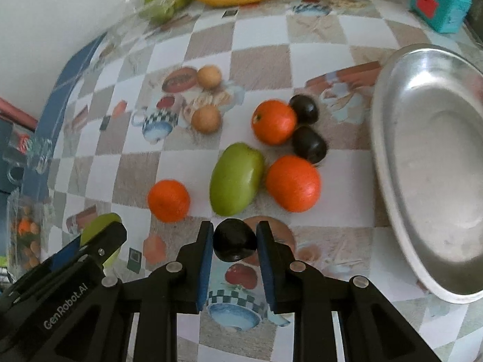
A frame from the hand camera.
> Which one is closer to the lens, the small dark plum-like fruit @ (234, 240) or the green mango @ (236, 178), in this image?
The small dark plum-like fruit is the nearer one.
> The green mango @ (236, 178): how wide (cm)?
That'd be about 3.4 cm.
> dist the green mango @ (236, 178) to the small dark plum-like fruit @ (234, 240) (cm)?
Roughly 4.4 cm in a straight line.
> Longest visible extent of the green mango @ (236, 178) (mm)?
Around 53 mm, longest side.
